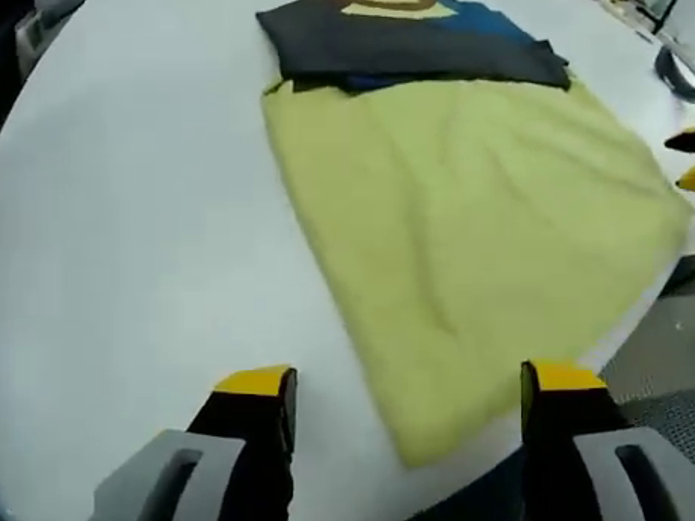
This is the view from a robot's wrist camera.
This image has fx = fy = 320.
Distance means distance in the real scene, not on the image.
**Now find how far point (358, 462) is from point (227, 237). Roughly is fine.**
124 mm.

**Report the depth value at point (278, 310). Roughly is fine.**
147 mm.

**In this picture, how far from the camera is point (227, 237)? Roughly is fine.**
159 mm.

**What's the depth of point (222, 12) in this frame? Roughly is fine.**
262 mm.

